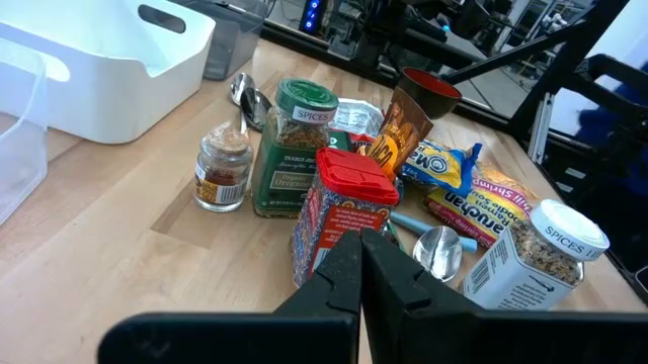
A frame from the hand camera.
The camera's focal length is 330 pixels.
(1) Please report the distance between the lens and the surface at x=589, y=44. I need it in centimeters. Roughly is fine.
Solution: 60 cm.
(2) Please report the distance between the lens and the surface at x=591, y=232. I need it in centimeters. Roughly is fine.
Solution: 20 cm.
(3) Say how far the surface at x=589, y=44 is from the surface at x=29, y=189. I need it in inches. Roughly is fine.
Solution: 33 in.
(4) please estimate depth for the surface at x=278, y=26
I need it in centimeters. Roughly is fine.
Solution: 71 cm.
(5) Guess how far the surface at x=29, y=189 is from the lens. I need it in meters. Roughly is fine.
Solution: 0.22 m.
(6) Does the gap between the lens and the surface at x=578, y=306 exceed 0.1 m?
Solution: Yes.
